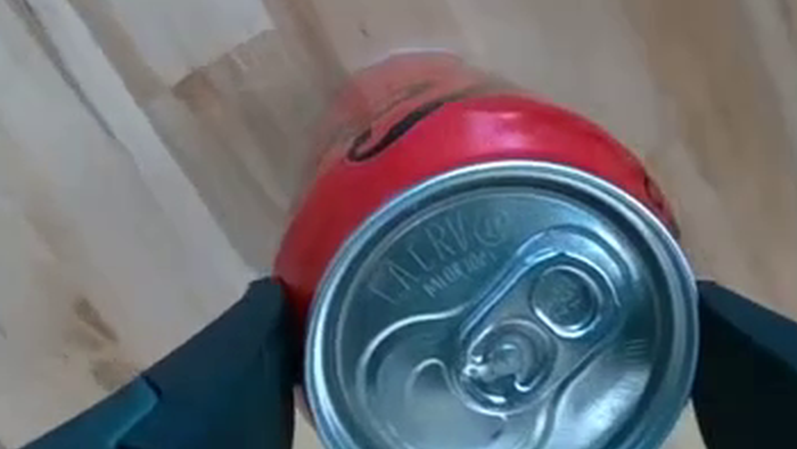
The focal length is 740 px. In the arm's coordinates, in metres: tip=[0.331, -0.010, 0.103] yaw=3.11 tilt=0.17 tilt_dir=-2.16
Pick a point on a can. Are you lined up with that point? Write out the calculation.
Can: pixel (483, 274)
Spot straight below the gripper: (511, 313)
Gap right in the picture: about -0.005 m
Gap up in the picture: about 0.009 m
Picture right, in the arm's axes = (cos(yaw), sin(yaw)) = (cos(3.11), sin(3.11)) = (-1.000, 0.032)
Picture up, in the arm's axes = (-sin(yaw), cos(yaw)) = (-0.032, -1.000)
Move = gap right * picture right + gap up * picture up = -0.005 * (-1.000, 0.032) + 0.009 * (-0.032, -1.000) = (0.005, -0.009) m
Goal = tip + move = (0.331, -0.010) + (0.005, -0.009) = (0.336, -0.019) m
Length of the move = sqrt(0.005^2 + (-0.009)^2) = 0.010 m
Lined up (within 0.02 m)? 0.010 < 0.02, so yes
